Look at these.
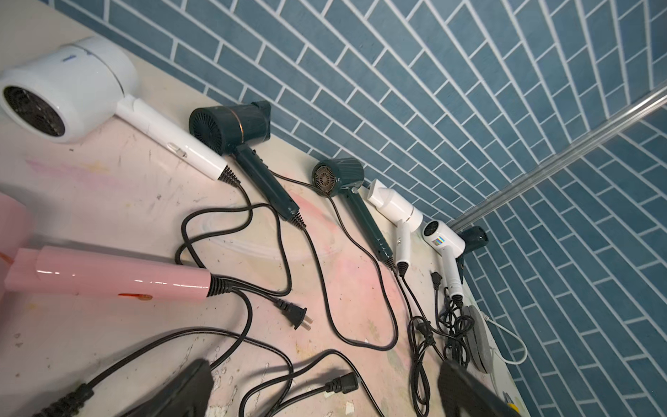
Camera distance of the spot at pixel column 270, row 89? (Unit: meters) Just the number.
0.491

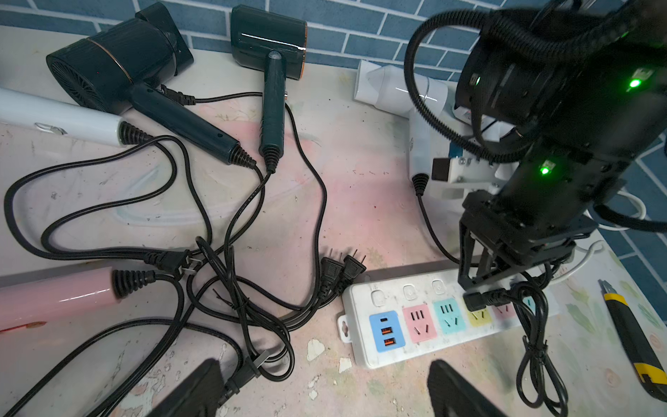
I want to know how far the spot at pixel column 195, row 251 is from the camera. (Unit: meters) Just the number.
0.242

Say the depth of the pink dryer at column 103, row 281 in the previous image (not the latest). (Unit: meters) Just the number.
0.181

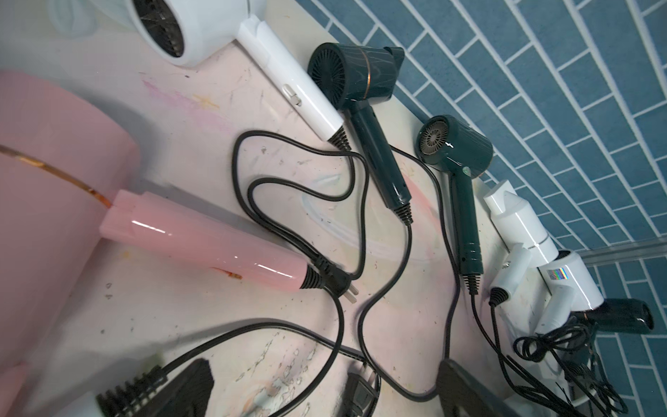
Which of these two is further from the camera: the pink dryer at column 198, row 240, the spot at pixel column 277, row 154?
spot at pixel column 277, row 154

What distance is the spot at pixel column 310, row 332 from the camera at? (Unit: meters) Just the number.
0.204

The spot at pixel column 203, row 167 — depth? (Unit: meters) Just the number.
0.205

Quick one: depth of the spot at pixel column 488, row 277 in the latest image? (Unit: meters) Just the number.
0.414

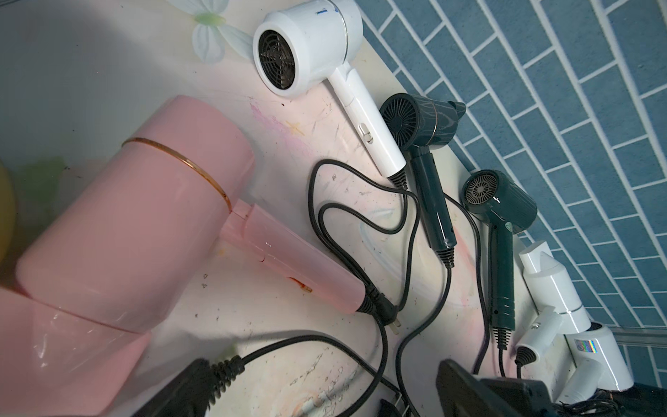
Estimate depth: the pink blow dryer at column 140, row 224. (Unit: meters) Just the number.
0.114

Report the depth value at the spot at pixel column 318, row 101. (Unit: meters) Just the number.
0.294

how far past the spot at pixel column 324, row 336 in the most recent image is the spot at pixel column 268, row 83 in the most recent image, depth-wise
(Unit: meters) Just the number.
0.046

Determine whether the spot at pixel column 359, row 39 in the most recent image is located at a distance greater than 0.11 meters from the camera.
yes

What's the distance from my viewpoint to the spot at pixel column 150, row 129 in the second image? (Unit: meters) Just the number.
0.294

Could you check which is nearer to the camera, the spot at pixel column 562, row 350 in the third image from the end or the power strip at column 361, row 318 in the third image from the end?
power strip at column 361, row 318 in the third image from the end

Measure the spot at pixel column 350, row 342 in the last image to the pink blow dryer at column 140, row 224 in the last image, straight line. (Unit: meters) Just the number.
0.192

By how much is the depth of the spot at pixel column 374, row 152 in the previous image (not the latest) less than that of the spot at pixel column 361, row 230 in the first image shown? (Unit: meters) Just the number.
0.223

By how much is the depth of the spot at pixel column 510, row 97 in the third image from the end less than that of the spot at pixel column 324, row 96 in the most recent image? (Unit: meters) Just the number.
0.141

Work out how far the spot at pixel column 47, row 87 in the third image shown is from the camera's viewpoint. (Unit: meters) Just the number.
0.115

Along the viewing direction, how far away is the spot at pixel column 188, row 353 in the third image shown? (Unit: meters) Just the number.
0.148

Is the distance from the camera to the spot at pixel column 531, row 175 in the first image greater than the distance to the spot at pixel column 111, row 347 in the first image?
yes

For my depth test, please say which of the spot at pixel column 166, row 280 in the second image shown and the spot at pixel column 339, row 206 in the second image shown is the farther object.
spot at pixel column 339, row 206 in the second image shown

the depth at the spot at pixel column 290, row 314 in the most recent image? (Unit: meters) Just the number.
0.198

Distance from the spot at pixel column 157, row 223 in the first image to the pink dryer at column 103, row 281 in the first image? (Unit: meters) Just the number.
0.091

